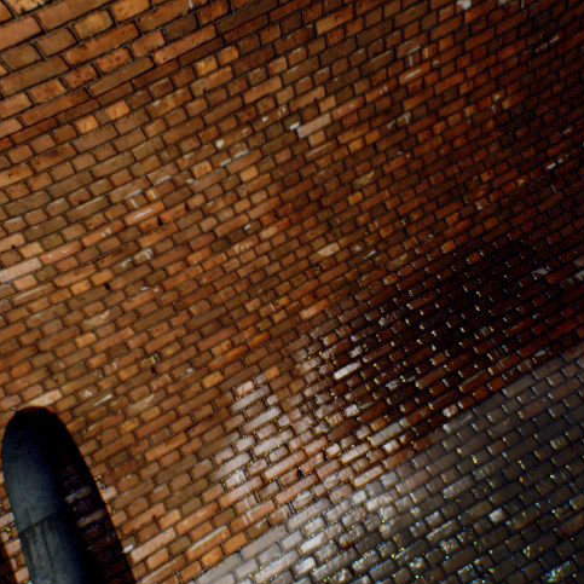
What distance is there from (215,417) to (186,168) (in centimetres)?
189

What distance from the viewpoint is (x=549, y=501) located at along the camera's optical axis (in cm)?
301

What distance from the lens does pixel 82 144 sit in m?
2.04

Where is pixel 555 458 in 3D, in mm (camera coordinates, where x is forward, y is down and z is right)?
(3075, 1226, 1947)

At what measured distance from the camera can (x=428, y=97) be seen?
2.84 meters

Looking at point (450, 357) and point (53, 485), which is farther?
point (450, 357)

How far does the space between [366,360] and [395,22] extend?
240 centimetres

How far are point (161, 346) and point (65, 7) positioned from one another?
84.9 inches

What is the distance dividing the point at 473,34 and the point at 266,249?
2.10 m

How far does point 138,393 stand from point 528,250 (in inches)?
133

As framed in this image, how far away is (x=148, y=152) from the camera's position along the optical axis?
7.38ft

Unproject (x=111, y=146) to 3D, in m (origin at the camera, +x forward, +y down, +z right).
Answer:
(2.12, -0.84, -1.04)

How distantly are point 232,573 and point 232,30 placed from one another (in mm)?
3494

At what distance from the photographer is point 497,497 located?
3020mm

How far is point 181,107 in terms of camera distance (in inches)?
84.7

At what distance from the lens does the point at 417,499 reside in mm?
3023

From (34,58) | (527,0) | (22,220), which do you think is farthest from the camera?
(527,0)

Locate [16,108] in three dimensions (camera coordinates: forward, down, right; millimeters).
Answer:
(1627, -830, -1244)

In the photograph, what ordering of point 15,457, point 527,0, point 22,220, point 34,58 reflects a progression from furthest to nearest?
point 527,0 > point 15,457 > point 22,220 > point 34,58

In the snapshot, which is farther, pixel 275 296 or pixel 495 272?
pixel 495 272

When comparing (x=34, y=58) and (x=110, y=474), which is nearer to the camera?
(x=34, y=58)

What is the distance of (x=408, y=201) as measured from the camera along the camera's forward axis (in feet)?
10.3

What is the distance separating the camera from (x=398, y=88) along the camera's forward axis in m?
2.71
